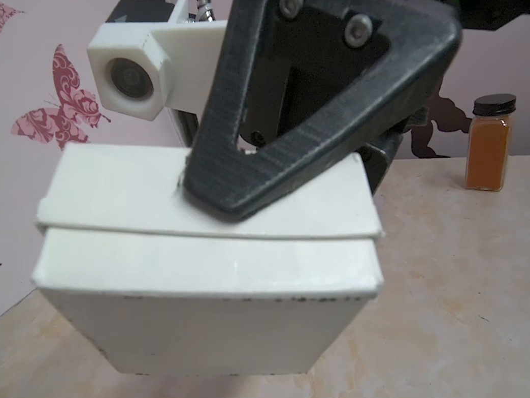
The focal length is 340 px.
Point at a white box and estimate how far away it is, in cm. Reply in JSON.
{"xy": [191, 294], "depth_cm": 7.1}
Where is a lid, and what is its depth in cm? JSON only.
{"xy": [492, 105], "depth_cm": 41.3}
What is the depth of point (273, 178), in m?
0.076
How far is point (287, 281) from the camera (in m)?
0.072
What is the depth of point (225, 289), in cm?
7.1
